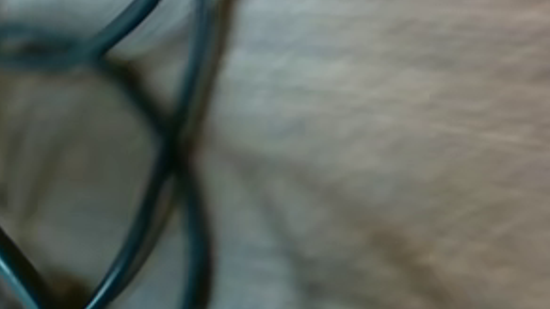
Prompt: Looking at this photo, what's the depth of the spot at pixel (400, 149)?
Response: 11.2cm

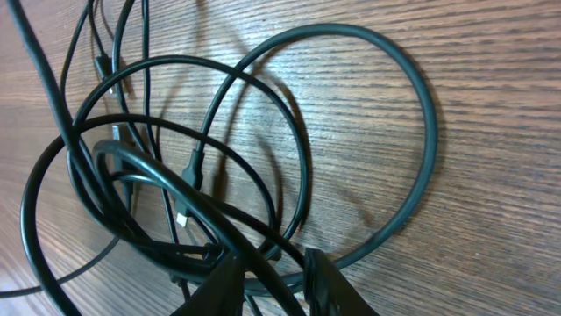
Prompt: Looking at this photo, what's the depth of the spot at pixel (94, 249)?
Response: 24.1cm

